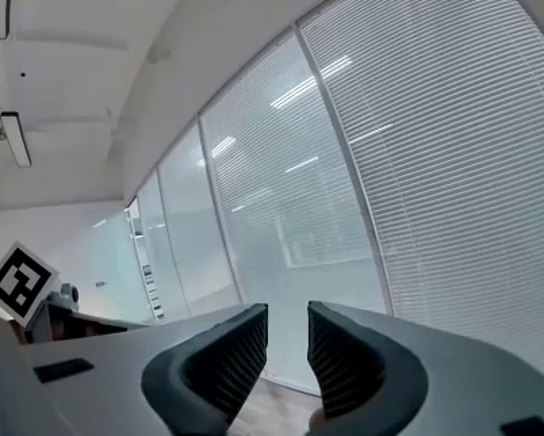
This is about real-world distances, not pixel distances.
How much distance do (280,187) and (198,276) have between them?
135.0 cm

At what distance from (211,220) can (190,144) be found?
30.40 inches

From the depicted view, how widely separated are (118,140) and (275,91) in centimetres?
326.1

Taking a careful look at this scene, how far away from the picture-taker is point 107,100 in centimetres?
209.7

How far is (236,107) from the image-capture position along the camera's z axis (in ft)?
4.48

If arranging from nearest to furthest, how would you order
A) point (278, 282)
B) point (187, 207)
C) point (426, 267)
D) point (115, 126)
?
point (426, 267), point (278, 282), point (187, 207), point (115, 126)

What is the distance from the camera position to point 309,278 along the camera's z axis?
44.97 inches

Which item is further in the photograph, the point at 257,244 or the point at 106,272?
the point at 106,272

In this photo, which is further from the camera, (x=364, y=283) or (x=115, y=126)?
(x=115, y=126)

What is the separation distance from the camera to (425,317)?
0.76 m

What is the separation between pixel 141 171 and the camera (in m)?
2.62

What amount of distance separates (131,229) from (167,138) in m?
2.59

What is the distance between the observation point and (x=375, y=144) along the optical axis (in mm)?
825

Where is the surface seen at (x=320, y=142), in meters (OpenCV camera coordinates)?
(0.248, -0.390, 0.995)

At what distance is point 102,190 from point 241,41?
381.7cm

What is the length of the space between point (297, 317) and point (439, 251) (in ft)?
2.96

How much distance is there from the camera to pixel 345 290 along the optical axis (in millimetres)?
1004

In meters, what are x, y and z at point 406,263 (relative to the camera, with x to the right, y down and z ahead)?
(0.600, 0.214, 0.802)

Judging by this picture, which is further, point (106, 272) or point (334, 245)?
point (106, 272)

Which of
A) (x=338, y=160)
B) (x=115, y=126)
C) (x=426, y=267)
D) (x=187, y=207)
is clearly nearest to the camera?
(x=426, y=267)

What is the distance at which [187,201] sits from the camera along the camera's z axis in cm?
193.1

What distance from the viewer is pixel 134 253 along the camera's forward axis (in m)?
3.61

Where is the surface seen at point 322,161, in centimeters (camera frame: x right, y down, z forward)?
(26.0, -28.9, 100.1)
